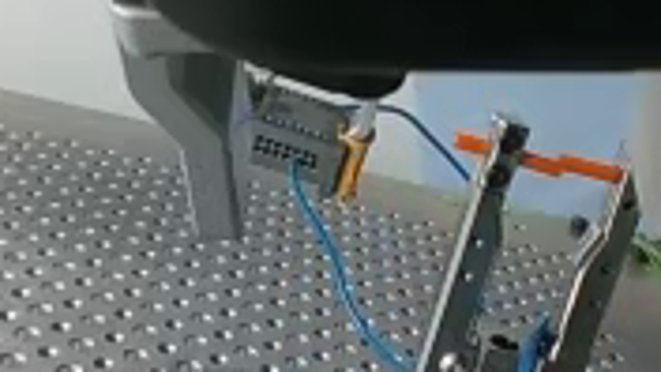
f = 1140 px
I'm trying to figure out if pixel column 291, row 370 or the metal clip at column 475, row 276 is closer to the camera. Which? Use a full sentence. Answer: Measured from the camera, the closer of pixel column 291, row 370 and the metal clip at column 475, row 276 is the metal clip at column 475, row 276.
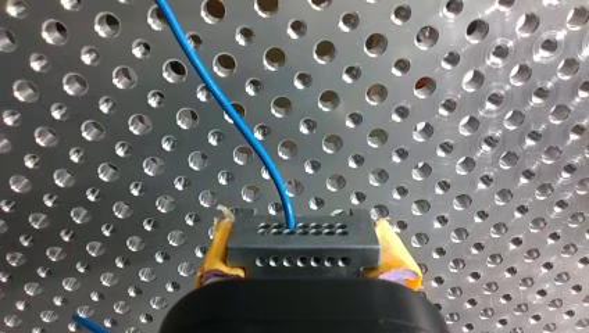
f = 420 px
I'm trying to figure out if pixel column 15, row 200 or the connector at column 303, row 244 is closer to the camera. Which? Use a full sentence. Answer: Measured from the camera, the closer of pixel column 15, row 200 and the connector at column 303, row 244 is the connector at column 303, row 244.
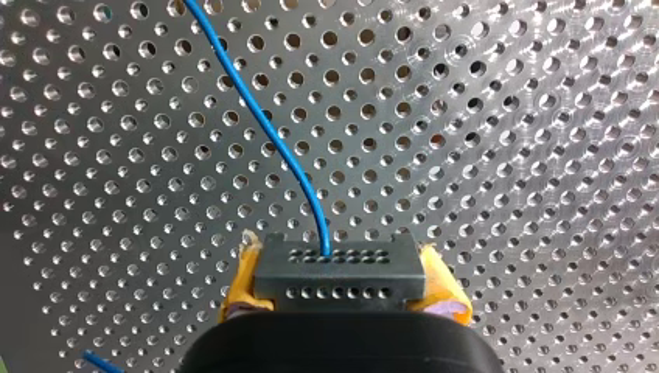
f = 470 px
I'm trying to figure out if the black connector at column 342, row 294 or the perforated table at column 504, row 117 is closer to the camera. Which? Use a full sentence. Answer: Measured from the camera, the closer of the black connector at column 342, row 294 and the perforated table at column 504, row 117 is the black connector.
